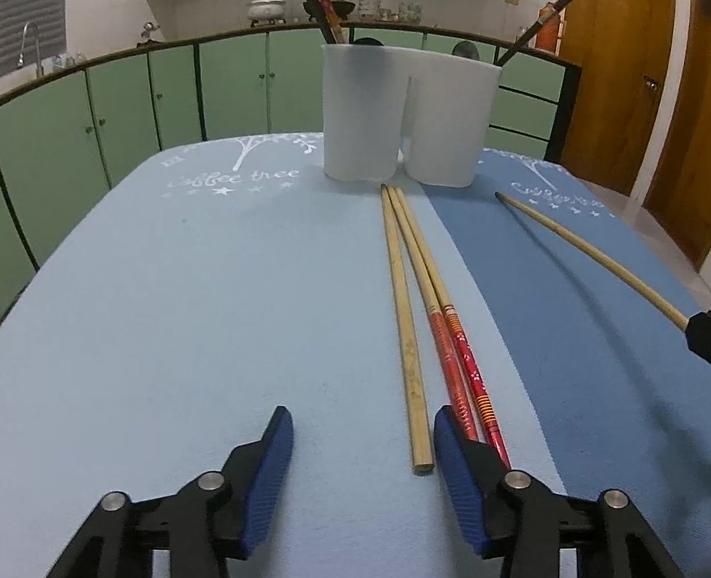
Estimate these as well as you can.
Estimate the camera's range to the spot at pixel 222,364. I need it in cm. 14.4 cm
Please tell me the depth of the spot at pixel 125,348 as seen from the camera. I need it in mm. 146 mm
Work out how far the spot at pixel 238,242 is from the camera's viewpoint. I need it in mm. 218 mm
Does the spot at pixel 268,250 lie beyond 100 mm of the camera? yes
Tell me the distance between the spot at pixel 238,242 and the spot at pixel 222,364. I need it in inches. 3.9 in
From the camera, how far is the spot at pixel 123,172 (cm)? 130.7 cm
